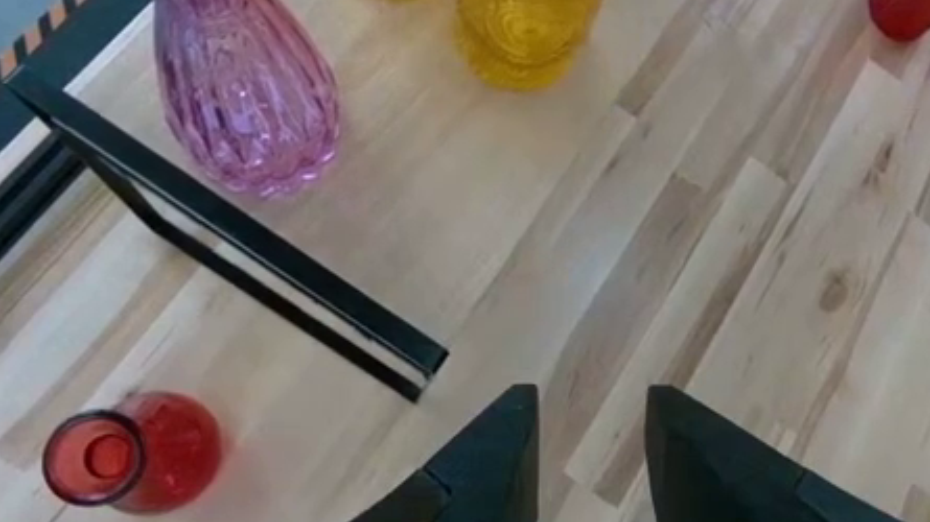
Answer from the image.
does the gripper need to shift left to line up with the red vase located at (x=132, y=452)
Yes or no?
yes
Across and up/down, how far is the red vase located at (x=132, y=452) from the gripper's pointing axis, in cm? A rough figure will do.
left 20 centimeters, then down 12 centimeters
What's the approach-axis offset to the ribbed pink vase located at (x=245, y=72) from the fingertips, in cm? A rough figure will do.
15 centimeters
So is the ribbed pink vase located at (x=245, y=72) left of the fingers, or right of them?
left
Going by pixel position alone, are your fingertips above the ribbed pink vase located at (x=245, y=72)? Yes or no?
no
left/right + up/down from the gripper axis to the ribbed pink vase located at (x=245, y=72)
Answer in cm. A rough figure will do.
left 11 centimeters, then up 5 centimeters
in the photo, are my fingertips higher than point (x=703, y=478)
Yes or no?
yes
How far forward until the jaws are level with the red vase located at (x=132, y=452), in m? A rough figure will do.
0.17 meters
